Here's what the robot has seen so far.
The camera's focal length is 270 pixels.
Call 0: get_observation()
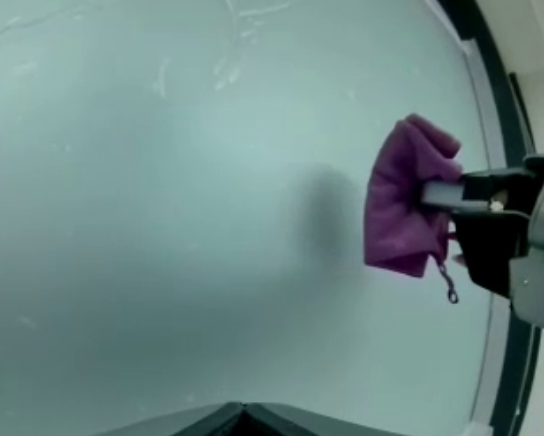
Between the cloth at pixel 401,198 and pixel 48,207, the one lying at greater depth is the cloth at pixel 401,198.
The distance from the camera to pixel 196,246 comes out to 17.1 cm.
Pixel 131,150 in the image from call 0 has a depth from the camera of 15.6 cm.
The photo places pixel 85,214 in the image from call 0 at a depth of 13.4 cm.
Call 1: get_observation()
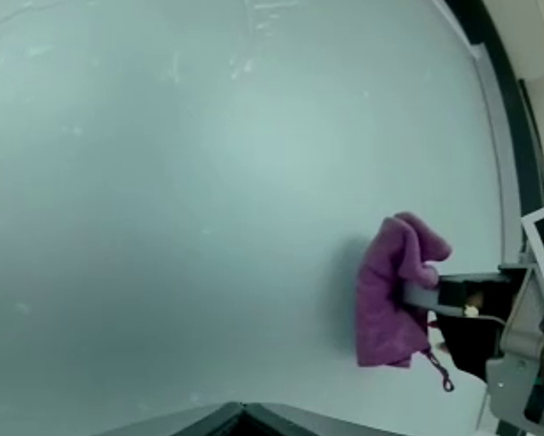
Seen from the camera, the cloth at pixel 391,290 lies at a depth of 21.8 cm.
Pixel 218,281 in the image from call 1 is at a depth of 16.4 cm.
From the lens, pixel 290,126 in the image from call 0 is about 23.8 cm away.
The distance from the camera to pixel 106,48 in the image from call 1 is 14.7 cm.
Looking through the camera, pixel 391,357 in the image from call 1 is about 20.3 cm away.
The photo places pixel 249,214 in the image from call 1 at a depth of 18.6 cm.
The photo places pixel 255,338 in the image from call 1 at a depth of 17.2 cm.
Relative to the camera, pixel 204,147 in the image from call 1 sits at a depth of 17.5 cm.
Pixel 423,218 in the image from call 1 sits 33.5 cm from the camera.
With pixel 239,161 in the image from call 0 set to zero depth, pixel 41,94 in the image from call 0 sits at -7.5 cm.
